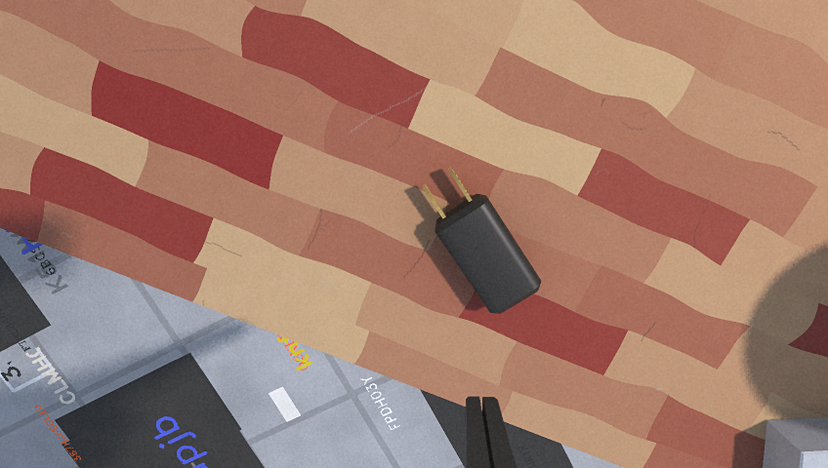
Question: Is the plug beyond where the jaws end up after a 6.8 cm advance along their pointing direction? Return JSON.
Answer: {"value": true}

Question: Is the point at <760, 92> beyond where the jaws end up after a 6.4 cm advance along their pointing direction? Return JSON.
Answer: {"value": true}

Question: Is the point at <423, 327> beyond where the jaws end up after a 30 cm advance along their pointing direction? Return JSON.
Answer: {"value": false}

